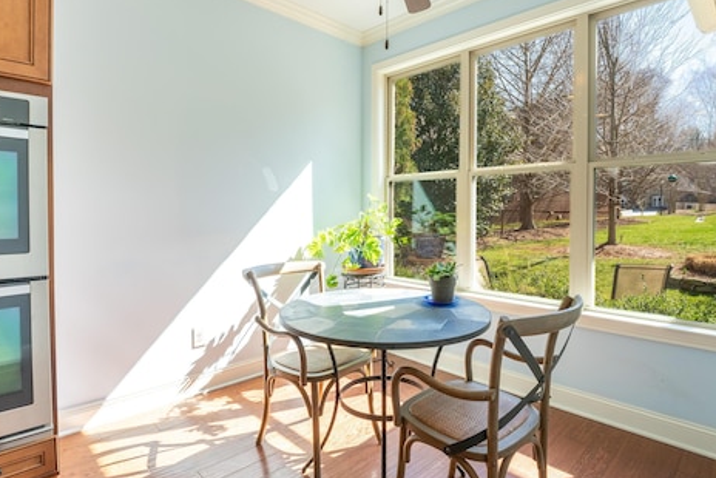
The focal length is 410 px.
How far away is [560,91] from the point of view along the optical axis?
267 cm

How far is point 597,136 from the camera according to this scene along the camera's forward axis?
249 cm

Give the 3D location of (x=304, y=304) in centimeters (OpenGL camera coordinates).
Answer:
(-26, -31, -205)

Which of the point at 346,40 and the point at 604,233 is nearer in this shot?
the point at 604,233

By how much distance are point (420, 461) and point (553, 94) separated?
2393 mm

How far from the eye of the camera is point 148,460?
217 centimetres

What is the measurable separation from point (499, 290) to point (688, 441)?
132cm

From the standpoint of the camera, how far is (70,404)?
240cm

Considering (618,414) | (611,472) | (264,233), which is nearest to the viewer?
(611,472)

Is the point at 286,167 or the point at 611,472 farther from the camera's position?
the point at 286,167

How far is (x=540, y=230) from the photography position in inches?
110

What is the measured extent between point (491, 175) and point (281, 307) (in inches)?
74.5

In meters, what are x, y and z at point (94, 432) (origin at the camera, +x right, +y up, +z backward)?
(-1.47, -1.08, -2.43)

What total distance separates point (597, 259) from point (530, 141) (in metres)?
0.92

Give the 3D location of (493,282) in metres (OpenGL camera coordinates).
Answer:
(1.02, -0.32, -3.10)

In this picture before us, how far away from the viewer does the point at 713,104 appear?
2098 millimetres

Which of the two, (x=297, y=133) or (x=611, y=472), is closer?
(x=611, y=472)

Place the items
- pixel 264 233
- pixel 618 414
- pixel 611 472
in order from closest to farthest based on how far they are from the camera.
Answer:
1. pixel 611 472
2. pixel 618 414
3. pixel 264 233

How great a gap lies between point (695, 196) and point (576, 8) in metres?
1.32

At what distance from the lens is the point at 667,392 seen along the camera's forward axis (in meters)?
2.21

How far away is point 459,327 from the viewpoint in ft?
5.45

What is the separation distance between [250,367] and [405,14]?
304cm

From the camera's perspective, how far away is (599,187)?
251 centimetres
